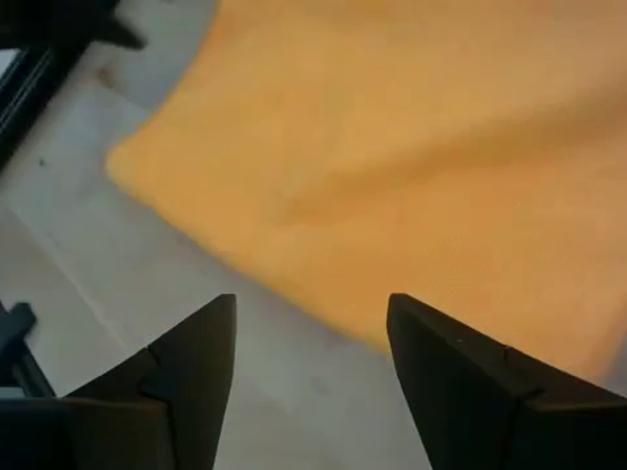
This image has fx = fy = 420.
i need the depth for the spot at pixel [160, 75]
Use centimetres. Around 33.6 cm.
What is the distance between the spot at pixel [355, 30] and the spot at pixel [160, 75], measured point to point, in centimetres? About 17.5 cm apart.
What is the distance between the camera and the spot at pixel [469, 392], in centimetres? Somewhere near 7.3 cm.
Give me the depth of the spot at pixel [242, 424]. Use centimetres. About 21.0 cm.
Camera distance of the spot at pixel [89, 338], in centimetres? It's about 27.2 cm away.
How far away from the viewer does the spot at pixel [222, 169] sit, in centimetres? I'd say 26.2 cm.
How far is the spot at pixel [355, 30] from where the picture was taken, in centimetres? Roughly 24.5 cm.
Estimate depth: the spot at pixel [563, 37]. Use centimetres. Close to 19.6 cm.
